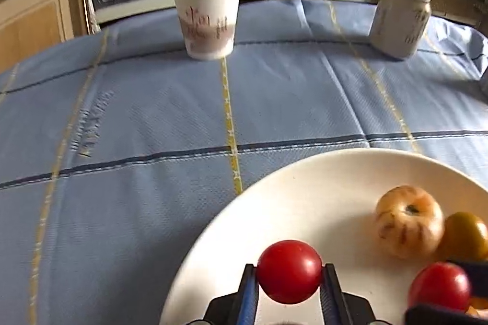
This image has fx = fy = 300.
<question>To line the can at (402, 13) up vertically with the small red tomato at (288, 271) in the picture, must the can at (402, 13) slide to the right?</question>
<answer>No.</answer>
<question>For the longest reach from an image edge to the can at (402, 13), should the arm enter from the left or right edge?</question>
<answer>Left.</answer>
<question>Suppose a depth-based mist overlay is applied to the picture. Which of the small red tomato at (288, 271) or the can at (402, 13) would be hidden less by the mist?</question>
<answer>The small red tomato.</answer>
